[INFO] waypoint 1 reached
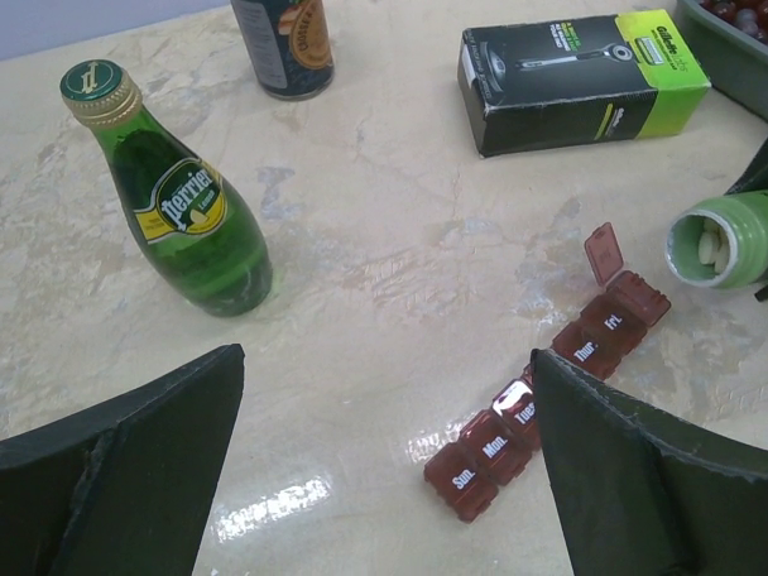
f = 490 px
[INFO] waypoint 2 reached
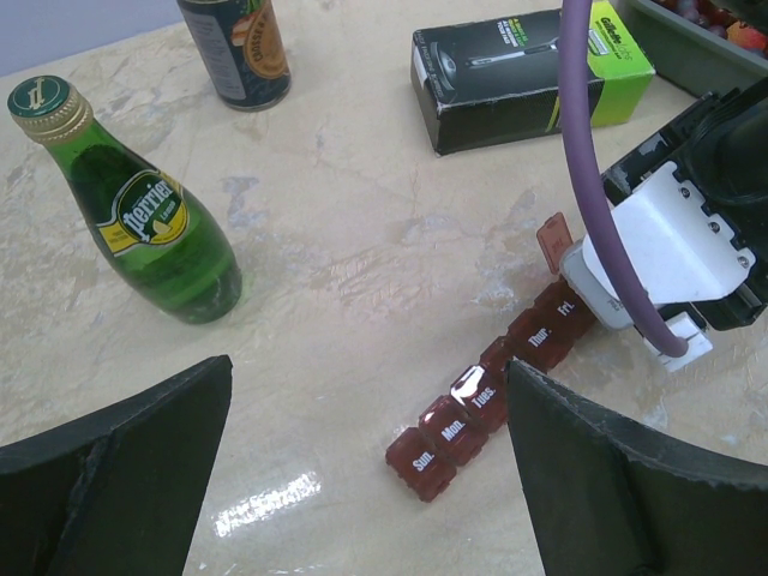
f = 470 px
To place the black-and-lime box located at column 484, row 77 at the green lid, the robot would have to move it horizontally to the left in the image.
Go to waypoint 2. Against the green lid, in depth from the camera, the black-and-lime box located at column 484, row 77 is farther.
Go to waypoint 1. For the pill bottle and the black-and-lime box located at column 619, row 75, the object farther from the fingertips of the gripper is the black-and-lime box.
